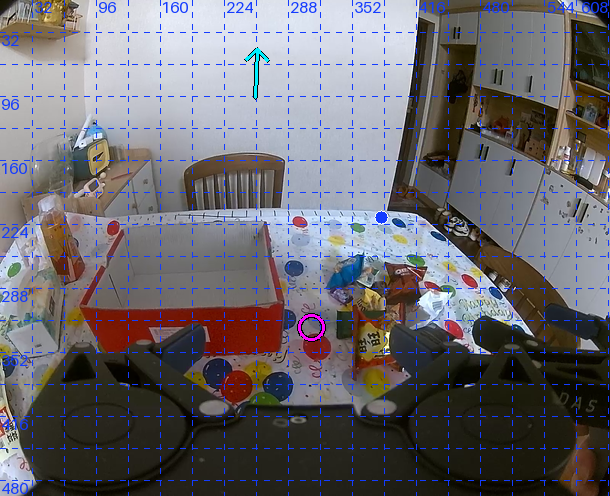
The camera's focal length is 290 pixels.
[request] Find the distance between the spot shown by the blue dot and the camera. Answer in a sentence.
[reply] The spot shown by the blue dot lies at roughly 0.804 m from the camera.
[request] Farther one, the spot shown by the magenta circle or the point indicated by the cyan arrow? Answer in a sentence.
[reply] Comparing how far the spot shown by the magenta circle and the point indicated by the cyan arrow are from the camera, the farther is the point indicated by the cyan arrow.
